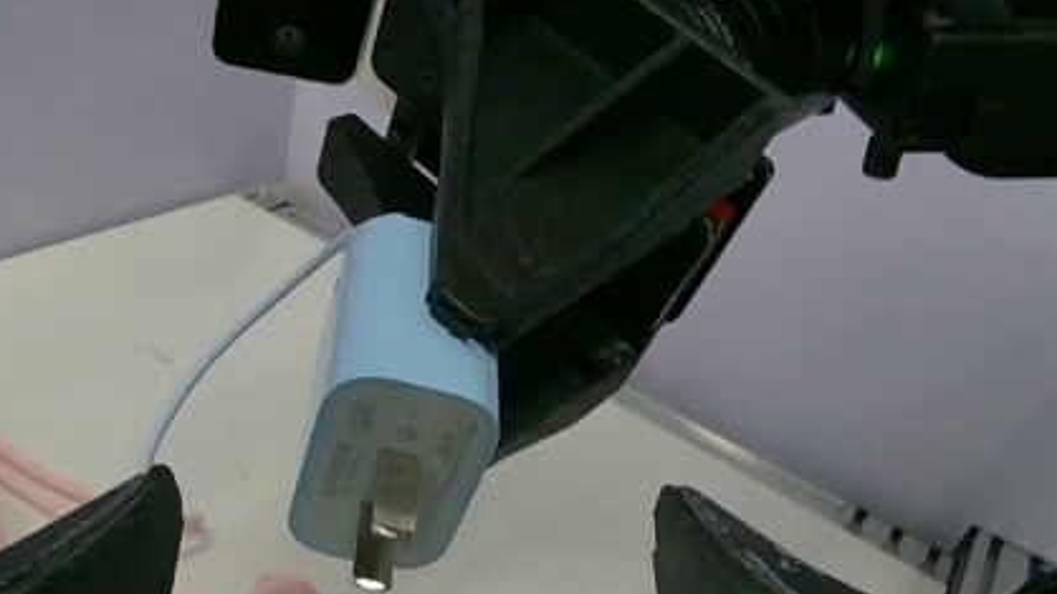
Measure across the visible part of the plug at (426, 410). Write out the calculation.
True span ≈ 2.6 cm
Edge pixels: (319, 389), (497, 425)
Apparent span = sqrt((497 - 319)^2 + (425 - 389)^2) = 182 px
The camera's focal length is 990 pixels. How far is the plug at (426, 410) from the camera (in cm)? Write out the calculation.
Distance from the camera = focal length * true span / apparent span = 990 * 2.6 / 182 = 14.1 cm
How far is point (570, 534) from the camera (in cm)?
65.2
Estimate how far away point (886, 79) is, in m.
0.265
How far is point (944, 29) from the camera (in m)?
0.249
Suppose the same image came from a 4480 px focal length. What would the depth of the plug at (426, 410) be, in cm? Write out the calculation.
Distance from the camera = focal length * true span / apparent span = 4480 * 2.6 / 182 = 64.0 cm
